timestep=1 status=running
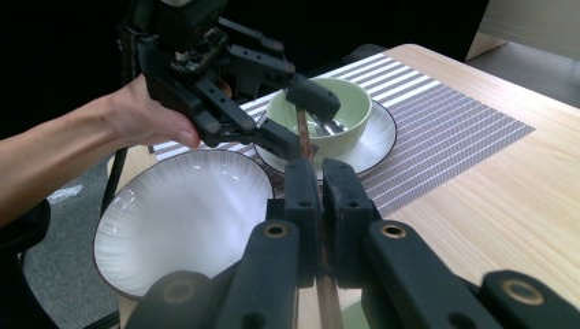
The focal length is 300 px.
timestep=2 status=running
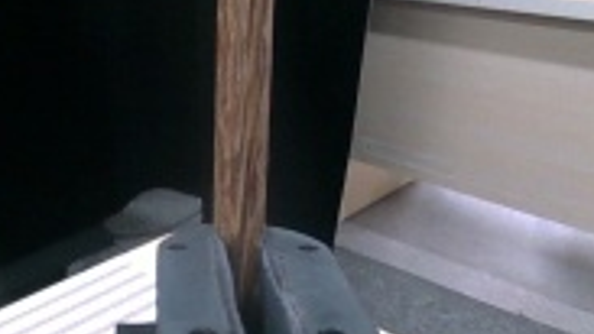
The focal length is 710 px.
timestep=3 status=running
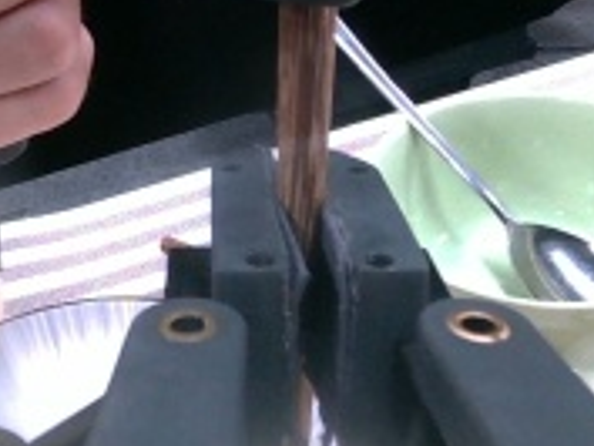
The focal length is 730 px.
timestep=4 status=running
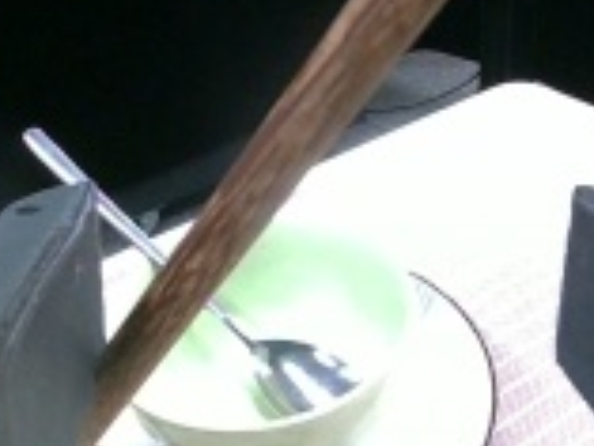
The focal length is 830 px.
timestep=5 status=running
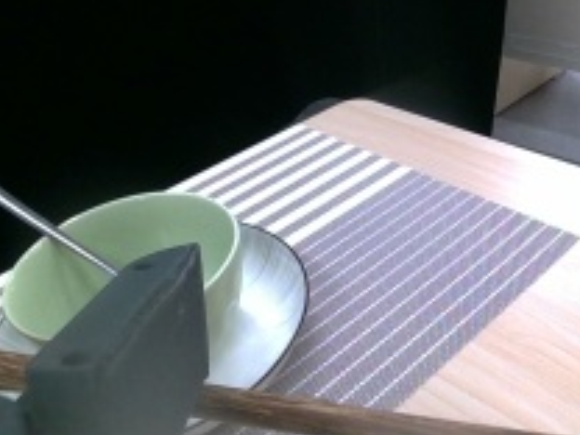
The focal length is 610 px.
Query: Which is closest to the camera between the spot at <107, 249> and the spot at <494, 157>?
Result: The spot at <107, 249>.
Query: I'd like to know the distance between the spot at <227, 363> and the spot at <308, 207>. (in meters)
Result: 0.166 m.
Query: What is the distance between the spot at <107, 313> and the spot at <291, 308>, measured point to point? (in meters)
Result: 0.284 m.
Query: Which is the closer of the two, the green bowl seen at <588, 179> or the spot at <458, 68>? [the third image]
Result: The green bowl seen at <588, 179>.
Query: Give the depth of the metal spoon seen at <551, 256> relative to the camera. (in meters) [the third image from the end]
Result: 0.281 m.
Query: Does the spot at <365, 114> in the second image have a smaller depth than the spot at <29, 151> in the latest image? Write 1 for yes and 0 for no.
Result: 0
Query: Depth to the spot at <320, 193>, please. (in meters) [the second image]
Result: 1.576 m.
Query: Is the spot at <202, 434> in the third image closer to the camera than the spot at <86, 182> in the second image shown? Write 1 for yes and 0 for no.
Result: 1
